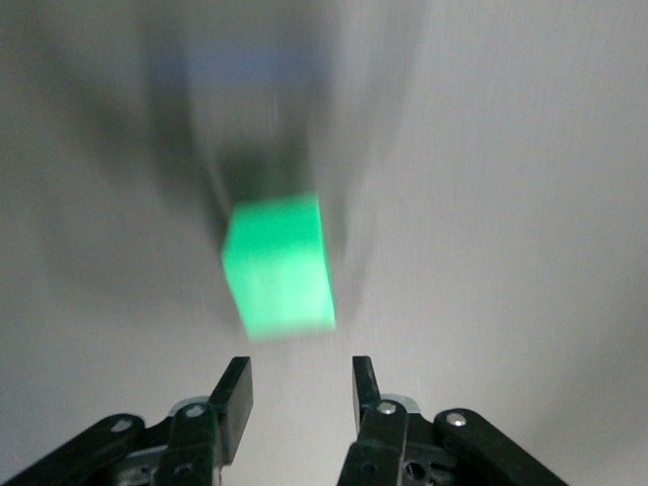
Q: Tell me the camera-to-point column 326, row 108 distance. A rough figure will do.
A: Approximately 5 in.
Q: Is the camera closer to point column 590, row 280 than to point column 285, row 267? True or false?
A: false
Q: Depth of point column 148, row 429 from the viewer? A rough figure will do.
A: Approximately 5 in.
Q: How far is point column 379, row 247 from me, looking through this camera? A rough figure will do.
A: It's about 7 in away.
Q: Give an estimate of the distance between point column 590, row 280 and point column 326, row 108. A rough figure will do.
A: About 6 in.
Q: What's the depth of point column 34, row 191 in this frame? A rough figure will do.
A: About 6 in from the camera.
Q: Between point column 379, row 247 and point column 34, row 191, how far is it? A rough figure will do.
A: I'd say 5 in.
